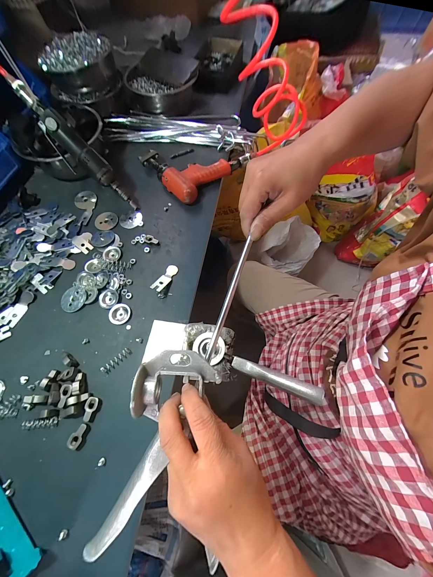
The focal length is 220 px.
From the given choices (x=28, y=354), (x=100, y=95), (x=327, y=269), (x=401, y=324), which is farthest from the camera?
(x=327, y=269)

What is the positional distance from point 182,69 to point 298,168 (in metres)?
0.616

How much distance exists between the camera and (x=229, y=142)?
1.790 ft

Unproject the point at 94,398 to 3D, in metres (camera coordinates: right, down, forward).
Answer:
(-0.176, 0.159, 0.319)

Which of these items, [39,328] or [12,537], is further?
[39,328]

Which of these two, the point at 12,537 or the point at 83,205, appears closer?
the point at 12,537

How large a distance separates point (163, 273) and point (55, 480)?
32.3cm

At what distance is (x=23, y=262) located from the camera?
41.2 centimetres

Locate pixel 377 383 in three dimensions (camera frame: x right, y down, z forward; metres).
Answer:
(0.135, 0.080, 0.186)

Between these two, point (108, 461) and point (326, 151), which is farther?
point (108, 461)

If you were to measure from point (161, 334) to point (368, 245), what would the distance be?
976mm

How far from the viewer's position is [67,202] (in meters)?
0.494

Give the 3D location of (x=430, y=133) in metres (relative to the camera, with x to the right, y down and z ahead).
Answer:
(0.229, -0.165, 0.237)

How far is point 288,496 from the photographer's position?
368 mm

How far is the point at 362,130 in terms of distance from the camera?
0.788 feet

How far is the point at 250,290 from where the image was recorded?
0.545 metres

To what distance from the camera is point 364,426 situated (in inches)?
7.74

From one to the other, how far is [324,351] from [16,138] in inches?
28.89

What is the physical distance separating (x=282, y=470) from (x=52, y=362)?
42.5 centimetres

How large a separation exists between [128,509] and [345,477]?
30.2 cm

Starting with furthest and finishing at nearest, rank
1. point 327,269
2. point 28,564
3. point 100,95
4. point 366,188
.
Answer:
point 327,269 > point 366,188 > point 100,95 > point 28,564

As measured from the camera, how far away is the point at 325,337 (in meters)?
0.365

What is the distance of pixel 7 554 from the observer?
0.254 m
